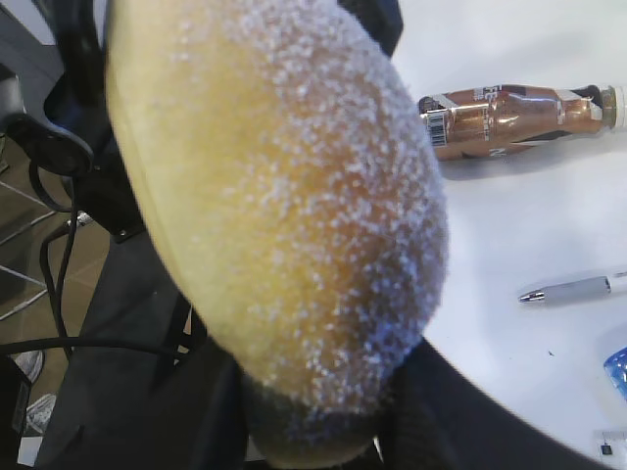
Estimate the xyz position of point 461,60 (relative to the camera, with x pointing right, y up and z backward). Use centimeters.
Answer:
(15.6, 16.6, -51.3)

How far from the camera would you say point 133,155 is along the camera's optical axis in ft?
0.272

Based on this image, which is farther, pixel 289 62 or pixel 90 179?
pixel 90 179

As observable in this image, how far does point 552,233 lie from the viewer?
36.1 cm

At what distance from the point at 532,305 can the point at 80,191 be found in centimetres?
41.8

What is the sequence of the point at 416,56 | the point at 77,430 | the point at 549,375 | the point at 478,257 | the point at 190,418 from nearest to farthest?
1. the point at 190,418
2. the point at 549,375
3. the point at 478,257
4. the point at 77,430
5. the point at 416,56

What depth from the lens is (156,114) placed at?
0.253 ft

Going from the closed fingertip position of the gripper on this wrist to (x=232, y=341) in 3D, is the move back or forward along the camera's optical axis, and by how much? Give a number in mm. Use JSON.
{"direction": "back", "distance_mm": 38}

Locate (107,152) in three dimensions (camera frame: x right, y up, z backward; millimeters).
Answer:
(-191, 59, -443)

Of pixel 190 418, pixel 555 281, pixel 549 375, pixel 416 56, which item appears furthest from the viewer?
pixel 416 56

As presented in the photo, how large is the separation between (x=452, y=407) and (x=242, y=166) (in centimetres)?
4.9

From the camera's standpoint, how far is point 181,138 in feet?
0.251

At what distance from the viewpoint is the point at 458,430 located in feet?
0.222

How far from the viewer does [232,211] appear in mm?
76

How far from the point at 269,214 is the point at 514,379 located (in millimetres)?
296

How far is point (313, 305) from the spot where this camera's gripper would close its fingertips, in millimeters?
46

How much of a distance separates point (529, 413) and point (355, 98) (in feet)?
0.960

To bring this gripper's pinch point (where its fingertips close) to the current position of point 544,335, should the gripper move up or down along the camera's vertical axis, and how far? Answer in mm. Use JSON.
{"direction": "down", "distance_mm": 54}

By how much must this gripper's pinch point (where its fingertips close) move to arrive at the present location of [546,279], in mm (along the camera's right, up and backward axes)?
(165, -20, -222)

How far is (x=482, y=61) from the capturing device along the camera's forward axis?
49.8 centimetres

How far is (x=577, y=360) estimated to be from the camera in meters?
0.306

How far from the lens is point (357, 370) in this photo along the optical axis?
0.081 m

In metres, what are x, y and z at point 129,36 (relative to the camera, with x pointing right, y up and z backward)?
(-0.030, 0.029, -0.079)

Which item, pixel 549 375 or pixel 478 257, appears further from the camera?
pixel 478 257

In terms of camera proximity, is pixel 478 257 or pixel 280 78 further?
pixel 478 257

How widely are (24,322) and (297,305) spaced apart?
6.846 feet

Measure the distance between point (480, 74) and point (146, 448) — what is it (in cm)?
49.6
